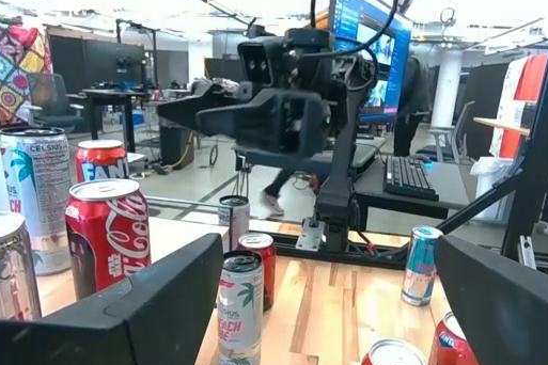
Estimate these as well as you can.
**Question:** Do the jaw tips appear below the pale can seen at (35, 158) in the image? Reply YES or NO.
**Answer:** YES

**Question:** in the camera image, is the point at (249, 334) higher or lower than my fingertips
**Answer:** lower

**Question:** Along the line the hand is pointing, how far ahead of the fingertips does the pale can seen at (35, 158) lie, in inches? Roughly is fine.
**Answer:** 9 inches

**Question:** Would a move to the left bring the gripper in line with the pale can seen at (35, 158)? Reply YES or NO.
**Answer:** YES

